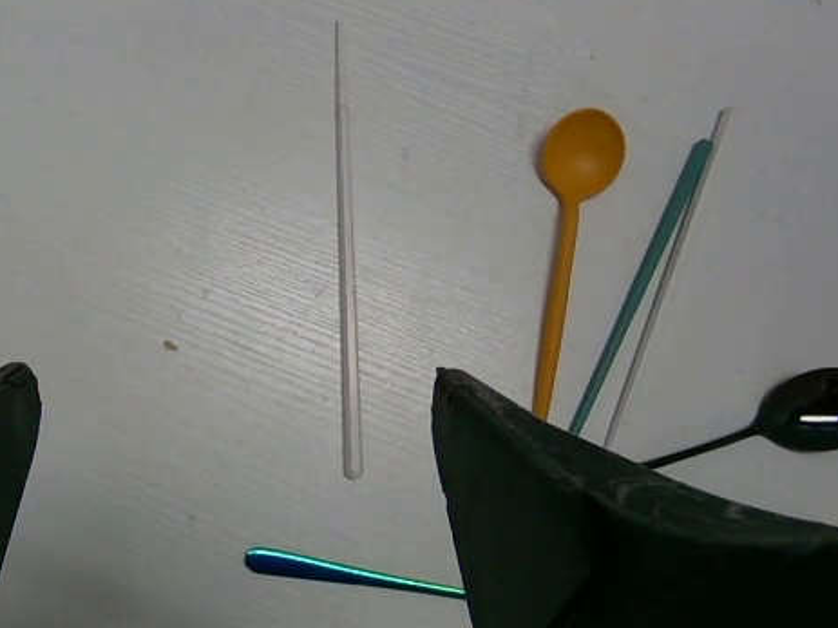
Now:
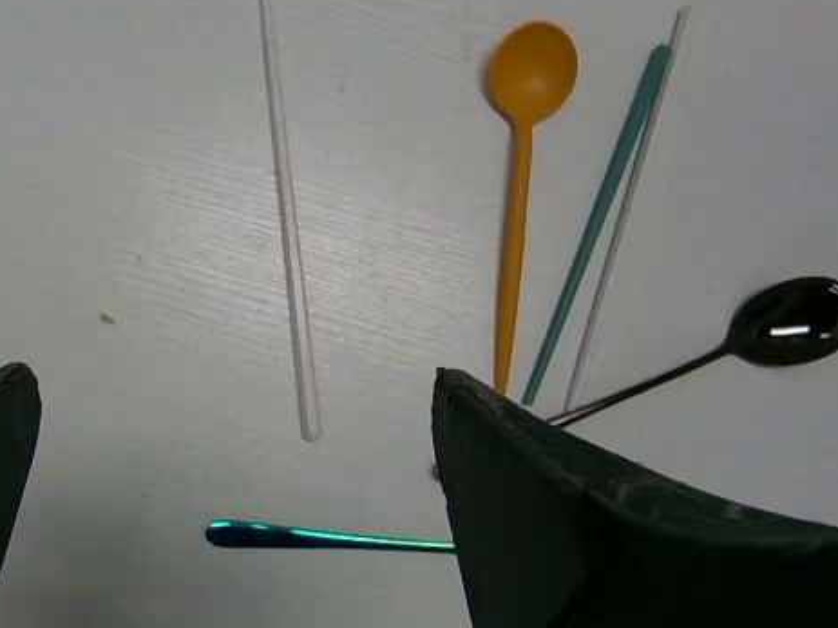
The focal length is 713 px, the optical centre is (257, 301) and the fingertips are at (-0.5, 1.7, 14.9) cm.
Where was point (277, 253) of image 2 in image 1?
[334, 299]
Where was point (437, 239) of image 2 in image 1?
[484, 300]
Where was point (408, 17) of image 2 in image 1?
[470, 95]
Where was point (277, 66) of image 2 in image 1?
[347, 128]
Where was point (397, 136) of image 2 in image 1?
[453, 202]
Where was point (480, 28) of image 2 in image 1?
[536, 110]
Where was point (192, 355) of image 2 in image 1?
[246, 387]
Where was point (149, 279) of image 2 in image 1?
[212, 312]
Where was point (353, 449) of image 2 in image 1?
[393, 491]
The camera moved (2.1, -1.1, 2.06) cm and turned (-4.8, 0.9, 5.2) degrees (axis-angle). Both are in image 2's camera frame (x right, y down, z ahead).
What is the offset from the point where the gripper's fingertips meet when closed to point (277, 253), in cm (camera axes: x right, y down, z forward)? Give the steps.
Same point in image 1: (334, 299)
Lens distortion: small
Corrected for the turn = (334, 299) rotated by (4.8, -0.9, -5.2) degrees = (320, 233)
Shift in x = 320 − 277 = 43 px
Pixels from centre = 320 − 257 = 63 px
Depth = (focal length × move right − pixels from centre × move ahead) ÷ shift = (713 × 2.1 − 63 × 2.06) ÷ 43 = (1497.3 − 129.78) ÷ 43 = 1367.52 ÷ 43 = 31.8 cm
Right of the camera = (x − centre x) × depth ÷ focal length = (277 − 257) × 31.8 ÷ 713 = 0.9 cm
Down from the camera = (y − centre y) × depth ÷ focal length = (253 − 301) × 31.8 ÷ 713 = -2.1 cm
Offset = (right, down, depth) − fingertips = (0.9, -2.1, 31.8) − (-0.5, 1.7, 14.9) = (1.4, -3.8, 16.9) cm
Would the fingertips close on that exact spot? no
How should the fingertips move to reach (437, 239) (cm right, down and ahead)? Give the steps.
Same point in image 1: (484, 300)
Lens distortion: small
Corrected for the turn = (484, 300) rotated by (4.8, -0.9, -5.2) degrees = (469, 220)
Shift in x = 469 − 437 = 32 px
Pixels from centre = 469 − 257 = 212 px
Depth = (focal length × move right − pixels from centre × move ahead) ÷ shift = (713 × 2.1 − 212 × 2.06) ÷ 32 = (1497.3 − 436.72) ÷ 32 = 1060.58 ÷ 32 = 33.1 cm
Right of the camera = (x − centre x) × depth ÷ focal length = (437 − 257) × 33.1 ÷ 713 = 8.4 cm
Down from the camera = (y − centre y) × depth ÷ focal length = (239 − 301) × 33.1 ÷ 713 = -2.9 cm
Offset = (right, down, depth) − fingertips = (8.4, -2.9, 33.1) − (-0.5, 1.7, 14.9) = (8.9, -4.6, 18.2) cm
Would the fingertips close on that exact spot? no
